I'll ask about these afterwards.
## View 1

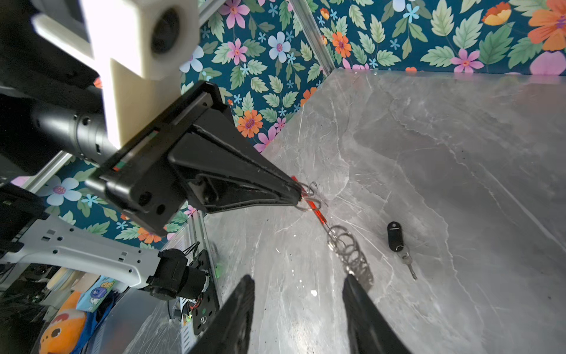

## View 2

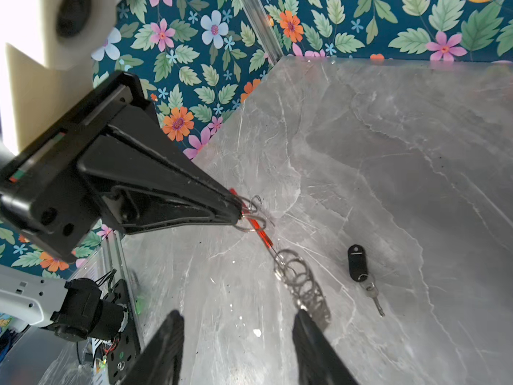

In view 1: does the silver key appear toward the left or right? right
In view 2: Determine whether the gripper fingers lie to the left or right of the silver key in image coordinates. left
